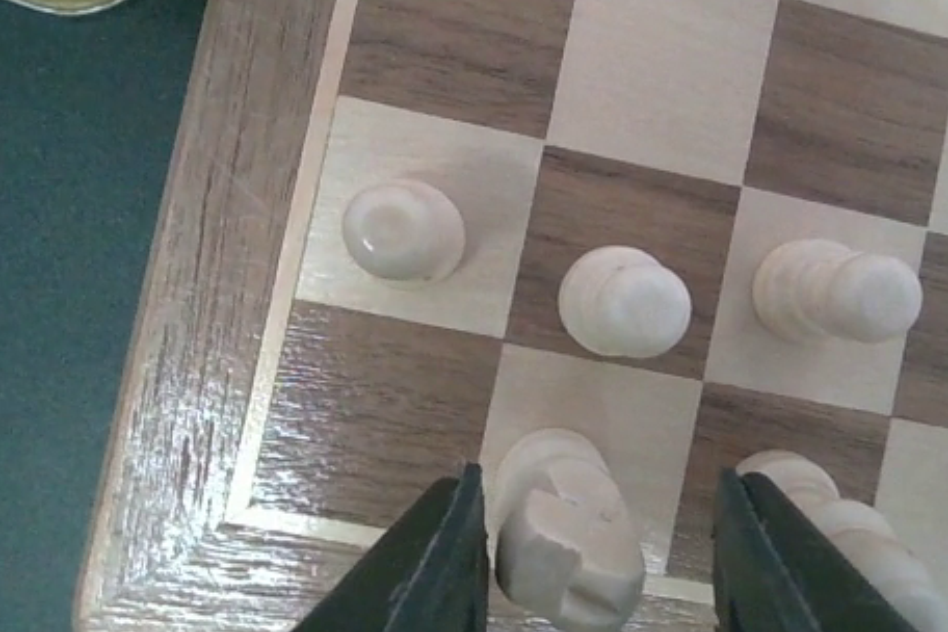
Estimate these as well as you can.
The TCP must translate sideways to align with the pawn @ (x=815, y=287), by three centimetres right.
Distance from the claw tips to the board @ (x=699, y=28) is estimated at seven centimetres.
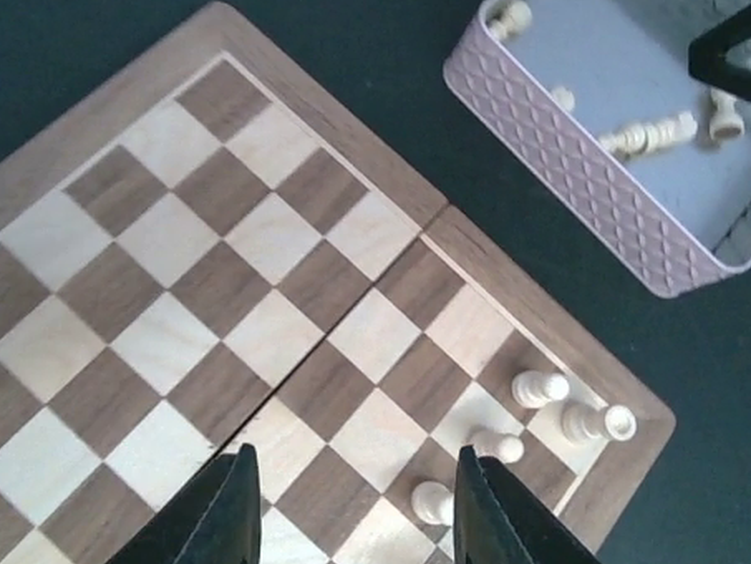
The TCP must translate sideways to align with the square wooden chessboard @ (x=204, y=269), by six centimetres left.
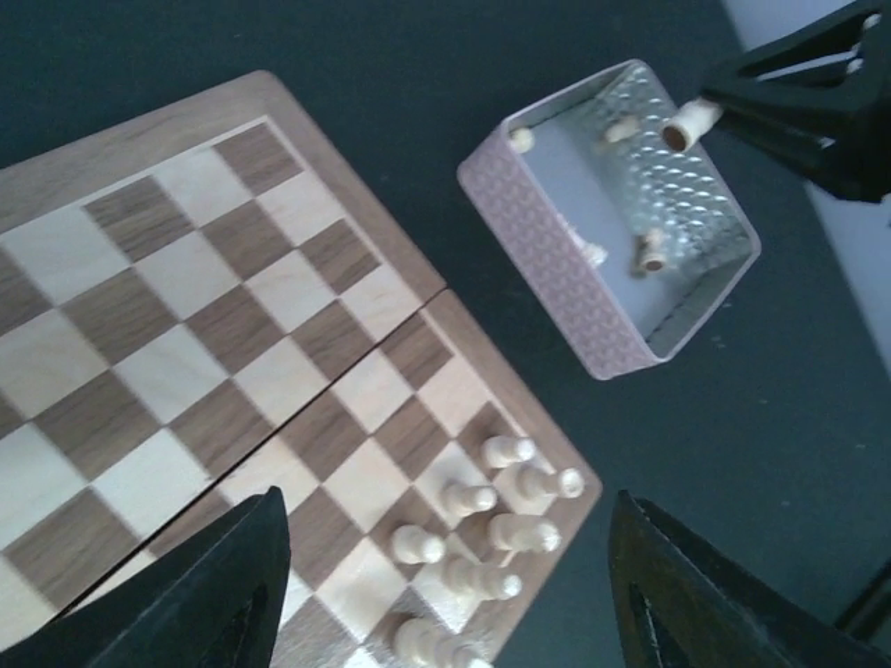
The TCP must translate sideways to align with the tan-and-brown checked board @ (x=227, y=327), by ten centimetres left.
